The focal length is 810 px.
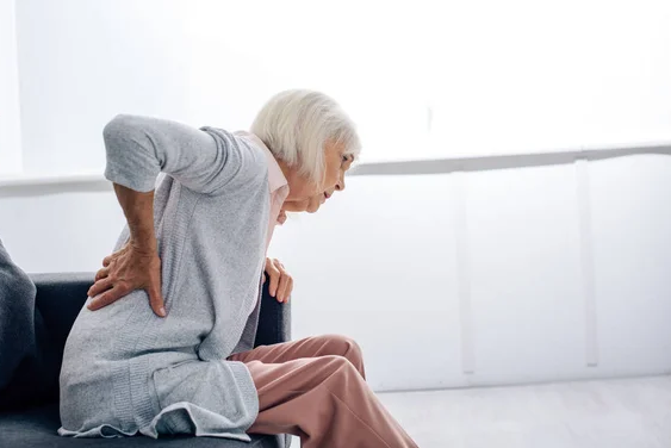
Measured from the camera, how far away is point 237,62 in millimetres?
3406

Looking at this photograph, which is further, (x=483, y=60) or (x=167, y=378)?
(x=483, y=60)

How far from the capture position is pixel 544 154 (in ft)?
10.7

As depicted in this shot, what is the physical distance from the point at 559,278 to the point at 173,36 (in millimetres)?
1887

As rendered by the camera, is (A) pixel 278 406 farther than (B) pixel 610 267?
No

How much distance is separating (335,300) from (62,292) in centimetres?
154

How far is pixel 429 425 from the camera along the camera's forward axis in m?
2.73

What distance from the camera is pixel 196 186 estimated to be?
144 cm

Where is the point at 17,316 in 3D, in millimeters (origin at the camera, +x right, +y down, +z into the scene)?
(-691, 201, 1755)

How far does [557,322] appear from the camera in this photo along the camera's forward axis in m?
3.27

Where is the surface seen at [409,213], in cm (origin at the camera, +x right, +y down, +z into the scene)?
(30, -4, 329)

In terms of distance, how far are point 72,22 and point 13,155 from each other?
62 cm

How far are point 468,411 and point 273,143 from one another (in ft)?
5.28

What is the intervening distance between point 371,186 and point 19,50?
160 cm

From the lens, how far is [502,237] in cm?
328

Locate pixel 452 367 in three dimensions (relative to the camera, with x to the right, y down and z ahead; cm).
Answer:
(48, 58, 330)

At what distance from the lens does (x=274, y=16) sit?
3.39m

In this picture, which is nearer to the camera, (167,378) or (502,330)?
(167,378)

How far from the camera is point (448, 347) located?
330 cm

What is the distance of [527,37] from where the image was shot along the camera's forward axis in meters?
3.38

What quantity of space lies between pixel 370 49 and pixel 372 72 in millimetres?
95
